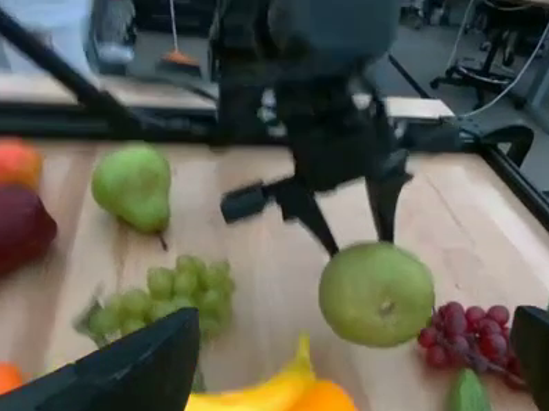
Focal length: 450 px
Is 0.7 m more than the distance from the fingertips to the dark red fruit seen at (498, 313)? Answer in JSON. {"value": true}
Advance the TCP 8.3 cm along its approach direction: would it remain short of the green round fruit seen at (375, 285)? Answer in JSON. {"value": true}
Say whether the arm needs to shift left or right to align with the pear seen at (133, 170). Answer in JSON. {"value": "left"}
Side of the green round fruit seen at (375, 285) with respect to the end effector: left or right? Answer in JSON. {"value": "right"}
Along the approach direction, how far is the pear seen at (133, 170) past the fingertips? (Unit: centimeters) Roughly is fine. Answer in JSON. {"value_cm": 31}
